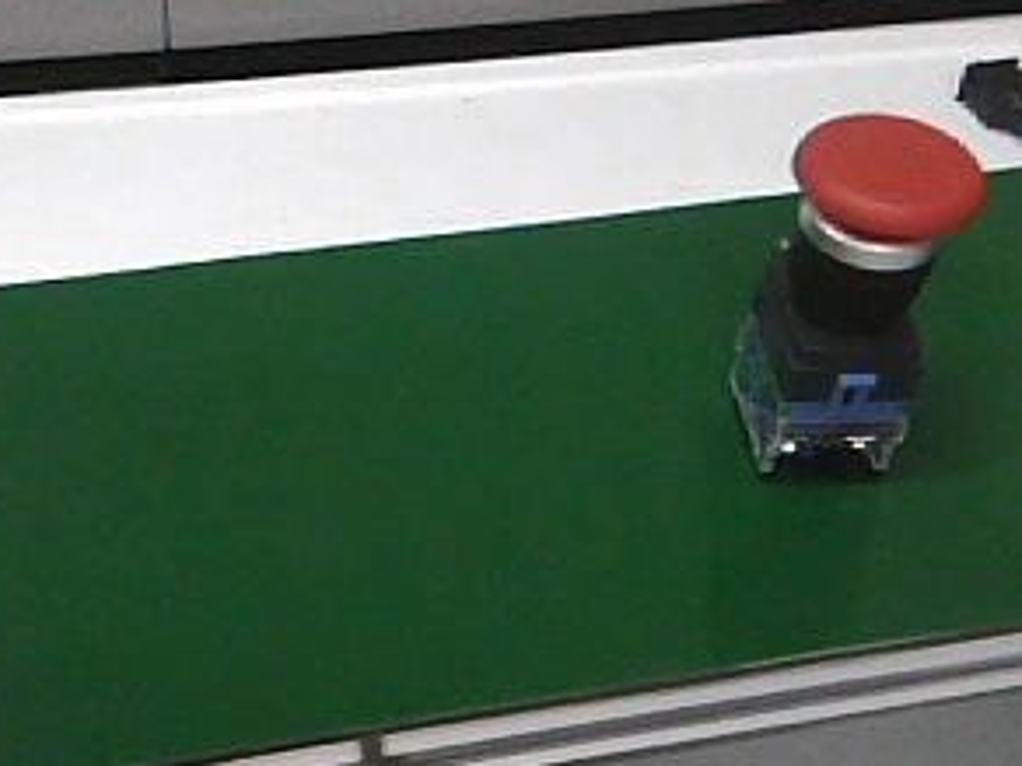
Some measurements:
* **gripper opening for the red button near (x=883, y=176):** 0.035m
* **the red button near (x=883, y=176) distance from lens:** 0.335m
